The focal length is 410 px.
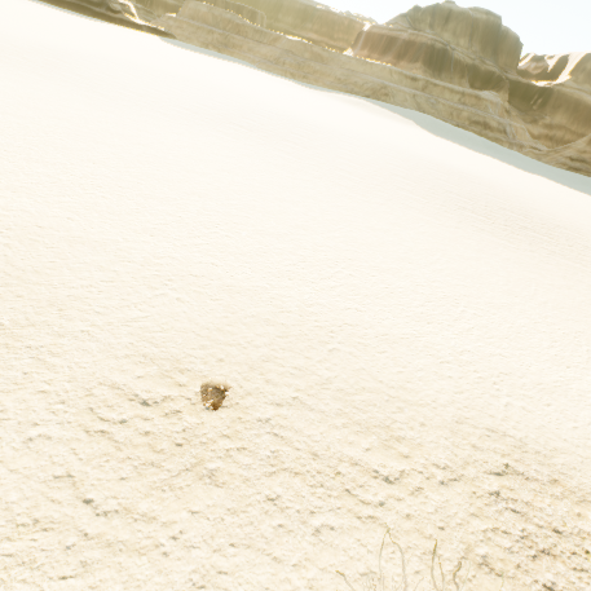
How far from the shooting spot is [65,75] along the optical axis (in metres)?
24.7

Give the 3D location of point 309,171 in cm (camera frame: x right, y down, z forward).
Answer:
(72, -647, 2106)

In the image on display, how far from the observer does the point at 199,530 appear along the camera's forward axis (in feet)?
16.0

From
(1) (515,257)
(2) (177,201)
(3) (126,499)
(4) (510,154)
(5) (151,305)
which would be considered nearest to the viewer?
(3) (126,499)

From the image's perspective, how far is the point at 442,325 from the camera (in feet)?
35.5

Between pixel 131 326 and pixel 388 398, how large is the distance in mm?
4833

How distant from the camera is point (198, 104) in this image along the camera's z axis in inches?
1151

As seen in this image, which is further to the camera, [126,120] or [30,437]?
[126,120]

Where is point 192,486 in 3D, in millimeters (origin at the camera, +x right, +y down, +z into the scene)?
(-1287, 2353, 5267)

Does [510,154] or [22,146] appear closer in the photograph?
[22,146]

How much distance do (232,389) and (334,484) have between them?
2.10 meters

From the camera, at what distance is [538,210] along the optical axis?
100 ft

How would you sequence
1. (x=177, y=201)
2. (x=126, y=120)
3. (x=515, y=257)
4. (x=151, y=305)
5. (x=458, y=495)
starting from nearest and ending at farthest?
(x=458, y=495)
(x=151, y=305)
(x=177, y=201)
(x=515, y=257)
(x=126, y=120)

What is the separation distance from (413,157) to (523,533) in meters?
35.0

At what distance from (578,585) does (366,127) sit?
158 feet

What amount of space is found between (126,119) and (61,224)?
12.5 metres

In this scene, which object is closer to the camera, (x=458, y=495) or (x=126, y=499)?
(x=126, y=499)

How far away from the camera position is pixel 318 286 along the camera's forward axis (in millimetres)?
10670

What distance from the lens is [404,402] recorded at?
7788 millimetres

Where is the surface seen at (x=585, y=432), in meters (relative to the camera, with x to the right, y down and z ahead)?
(5.81, 2.72, 8.64)

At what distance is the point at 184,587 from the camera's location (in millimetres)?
4374

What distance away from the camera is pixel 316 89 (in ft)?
239

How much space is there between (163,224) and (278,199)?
5.72 meters
